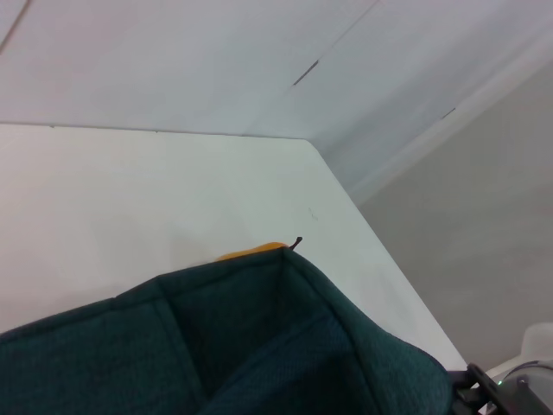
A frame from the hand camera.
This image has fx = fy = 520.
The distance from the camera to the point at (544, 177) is 55 in.
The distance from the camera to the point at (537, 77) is 54 in.
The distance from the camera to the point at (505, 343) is 59 in.
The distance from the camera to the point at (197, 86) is 22 in.
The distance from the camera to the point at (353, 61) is 28 in.
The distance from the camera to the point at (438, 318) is 62 in.
